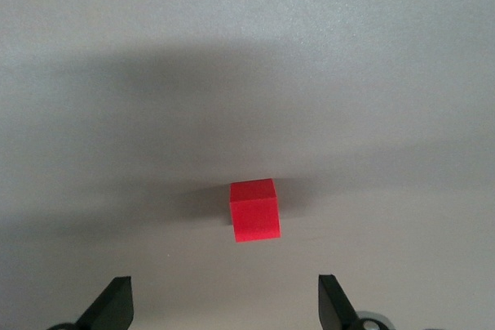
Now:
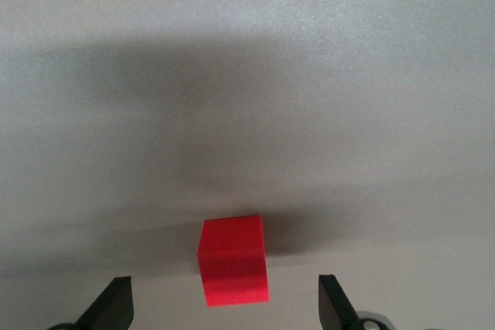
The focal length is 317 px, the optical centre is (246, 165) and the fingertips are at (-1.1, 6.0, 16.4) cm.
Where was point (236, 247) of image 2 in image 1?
[257, 197]
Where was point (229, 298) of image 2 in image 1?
[253, 235]
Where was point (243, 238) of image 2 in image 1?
[261, 193]
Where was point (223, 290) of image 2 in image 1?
[249, 229]
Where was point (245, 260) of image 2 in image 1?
[263, 207]
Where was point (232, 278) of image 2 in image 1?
[254, 220]
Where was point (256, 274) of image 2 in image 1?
[271, 217]
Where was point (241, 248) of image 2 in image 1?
[260, 198]
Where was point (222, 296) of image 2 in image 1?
[247, 234]
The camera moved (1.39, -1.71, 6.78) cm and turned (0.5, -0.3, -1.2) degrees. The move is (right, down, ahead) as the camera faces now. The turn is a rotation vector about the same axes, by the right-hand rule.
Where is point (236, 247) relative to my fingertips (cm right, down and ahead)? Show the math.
In image 1: (257, 197)
Lens distortion: small
With the camera's turn undone = (257, 197) rotated by (-0.5, 0.3, 1.2) degrees = (258, 200)
Parallax in y = 200 − 247 = -47 px
Pixels from centre = 200 − 165 = 35 px
Depth = (focal length × move down − pixels from centre × move ahead) / parallax = (317 × (-1.71) − 35 × 6.78) / (-47) = (-542.07 − 237.3) / (-47) = -779.37 / (-47) = 16.6 cm
Right of the camera = (x − centre x) × depth / focal length = (236 − 246) × 16.6 / 317 = -0.5 cm
Down from the camera = (y − centre y) × depth / focal length = (247 − 165) × 16.6 / 317 = 4.3 cm
From the fingertips = (right, down, depth) − fingertips = (-0.5, 4.3, 16.6) − (-1.1, 6.0, 16.4) = (0.6, -1.7, 0.2) cm
Between the fingers? maybe
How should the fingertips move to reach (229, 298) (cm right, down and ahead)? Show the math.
In image 1: (253, 235)
Lens distortion: small
With the camera's turn undone = (253, 235) rotated by (-0.5, 0.3, 1.2) degrees = (253, 238)
Parallax in y = 238 − 298 = -60 px
Pixels from centre = 238 − 165 = 73 px
Depth = (focal length × move down − pixels from centre × move ahead) / parallax = (317 × (-1.71) − 73 × 6.78) / (-60) = (-542.07 − 494.94) / (-60) = -1037.01 / (-60) = 17.3 cm
Right of the camera = (x − centre x) × depth / focal length = (229 − 246) × 17.3 / 317 = -0.9 cm
Down from the camera = (y − centre y) × depth / focal length = (298 − 165) × 17.3 / 317 = 7.3 cm
From the fingertips = (right, down, depth) − fingertips = (-0.9, 7.3, 17.3) − (-1.1, 6.0, 16.4) = (0.2, 1.3, 0.9) cm
Between the fingers? maybe
